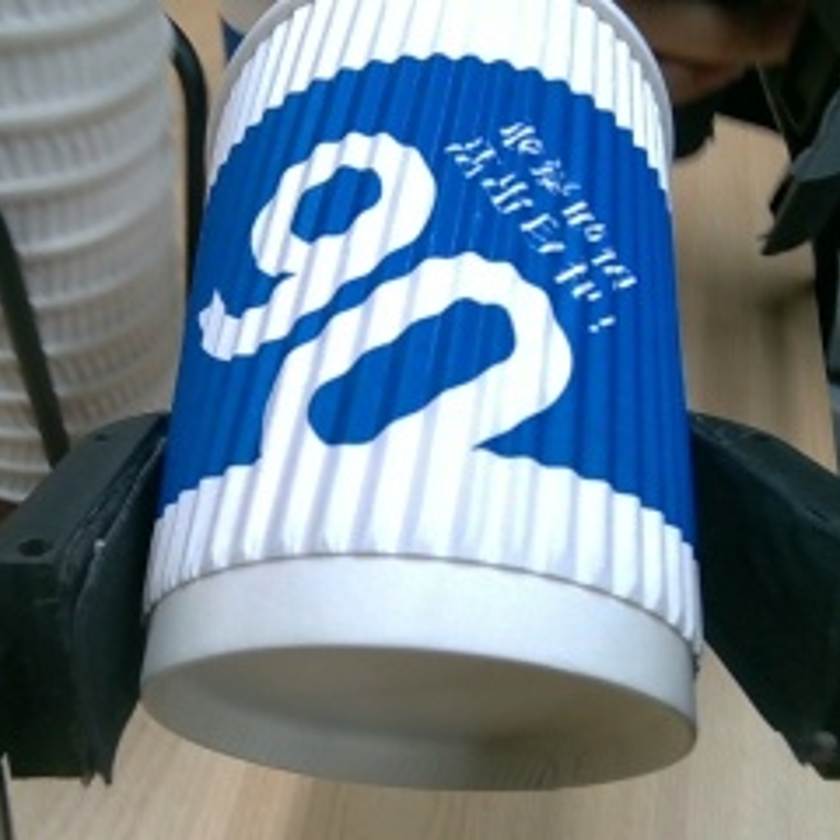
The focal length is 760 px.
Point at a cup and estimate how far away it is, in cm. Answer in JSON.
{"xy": [425, 596], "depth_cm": 5.4}
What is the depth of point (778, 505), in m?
0.070
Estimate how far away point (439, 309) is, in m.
0.066
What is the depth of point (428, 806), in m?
0.194
